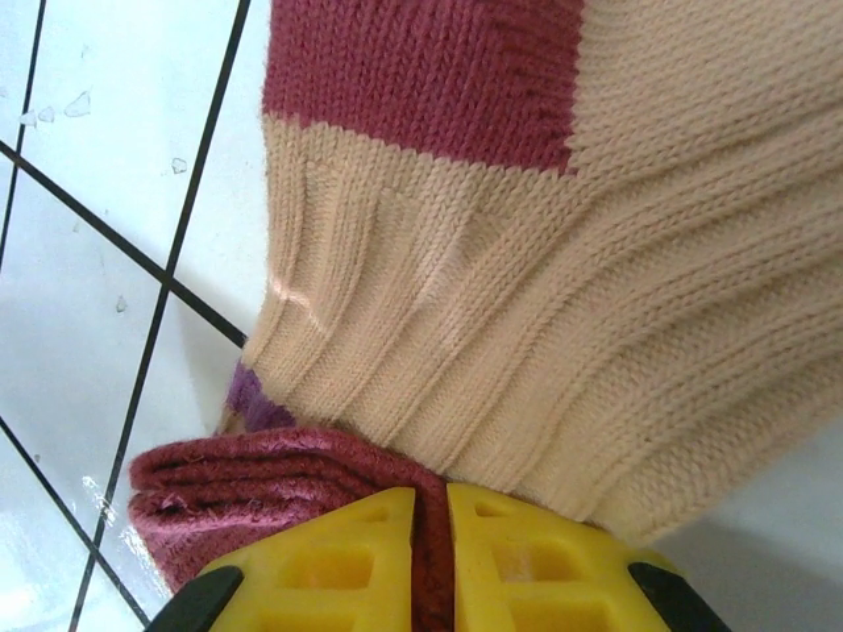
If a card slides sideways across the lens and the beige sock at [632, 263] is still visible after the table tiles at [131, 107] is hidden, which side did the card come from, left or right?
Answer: left
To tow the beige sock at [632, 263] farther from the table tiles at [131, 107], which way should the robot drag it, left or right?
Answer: right
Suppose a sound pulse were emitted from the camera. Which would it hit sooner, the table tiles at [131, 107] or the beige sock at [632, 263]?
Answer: the beige sock
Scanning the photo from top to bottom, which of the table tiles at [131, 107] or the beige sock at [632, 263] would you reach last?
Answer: the beige sock
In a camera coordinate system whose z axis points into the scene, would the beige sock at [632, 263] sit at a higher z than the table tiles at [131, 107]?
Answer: no
